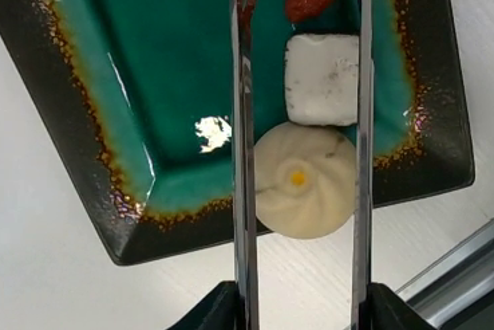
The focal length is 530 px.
If the picture loses rows of pixels from its top, does the white cube at (323, 78) outlast the beige bun?
Answer:
no
If you swept your eyes up from the bottom edge of the picture, which of the white cube at (323, 78) or the beige bun would you come to first?
Answer:
the beige bun
